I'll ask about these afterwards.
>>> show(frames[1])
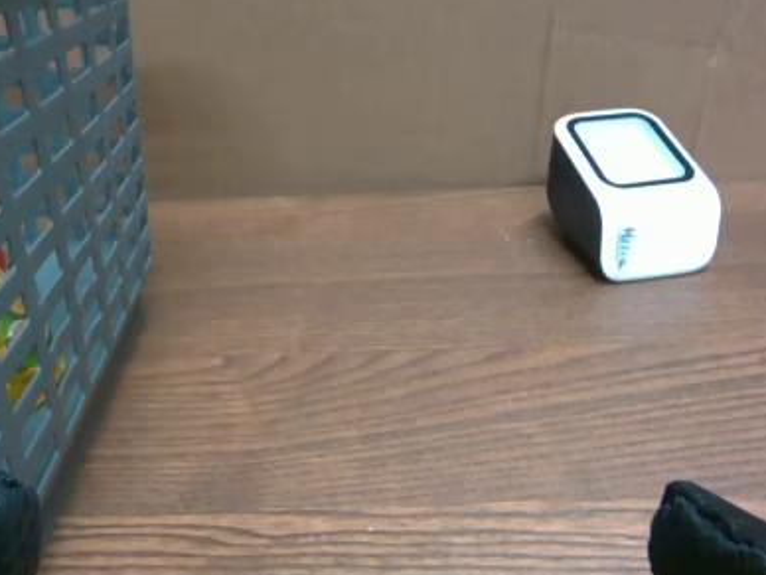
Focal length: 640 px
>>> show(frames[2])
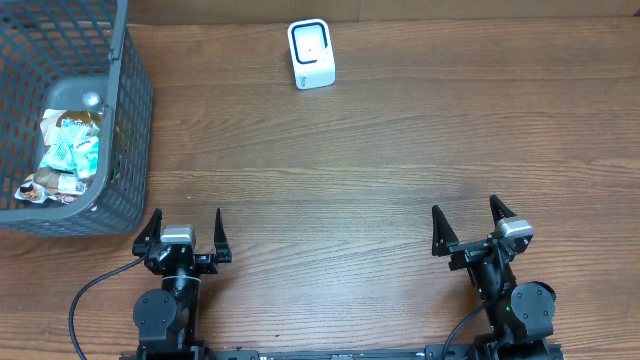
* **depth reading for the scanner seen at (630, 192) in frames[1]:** 44.1 cm
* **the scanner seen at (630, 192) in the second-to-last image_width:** 12.2 cm
